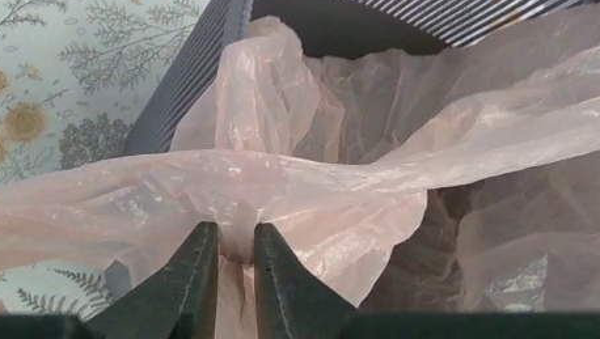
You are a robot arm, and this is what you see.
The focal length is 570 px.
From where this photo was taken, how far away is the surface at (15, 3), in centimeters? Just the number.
43.2
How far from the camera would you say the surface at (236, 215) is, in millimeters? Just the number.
156
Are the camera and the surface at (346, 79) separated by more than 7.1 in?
yes
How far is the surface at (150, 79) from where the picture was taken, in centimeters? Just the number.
47.9
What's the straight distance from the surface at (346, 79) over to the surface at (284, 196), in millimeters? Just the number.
200
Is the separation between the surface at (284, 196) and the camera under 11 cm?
no
